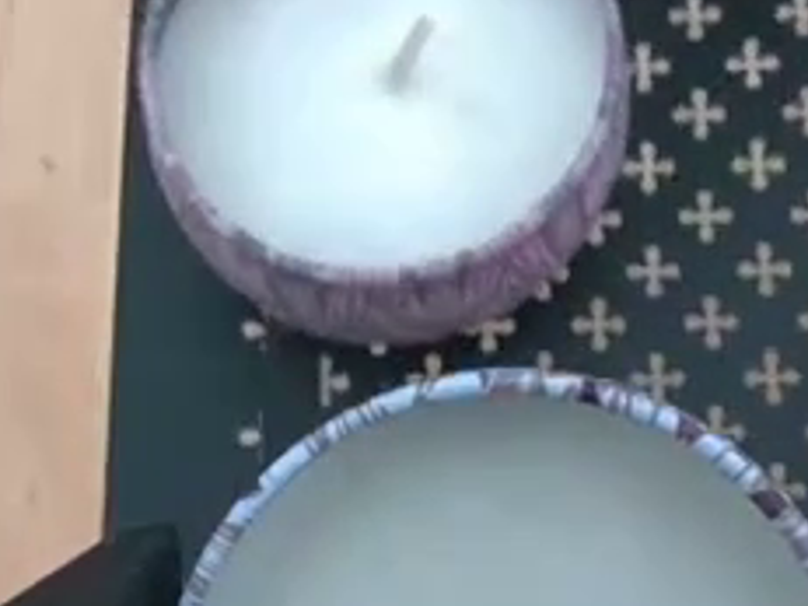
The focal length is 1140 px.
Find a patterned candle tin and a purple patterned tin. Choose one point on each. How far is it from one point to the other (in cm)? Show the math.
Patterned candle tin: pixel (355, 306), depth ≈ 14.0 cm
Purple patterned tin: pixel (379, 47), depth ≈ 14.1 cm
Difference across the image ≈ 3.3 cm
Depth difference = 14.1 − 14.0 = 0.1 cm
Straight-line distance = √(difference across the image² + depth difference²) = √(3.3² + 0.1²) = 3.3 cm
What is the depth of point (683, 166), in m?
0.166
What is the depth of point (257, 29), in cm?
14.3
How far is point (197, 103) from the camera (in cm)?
14.3
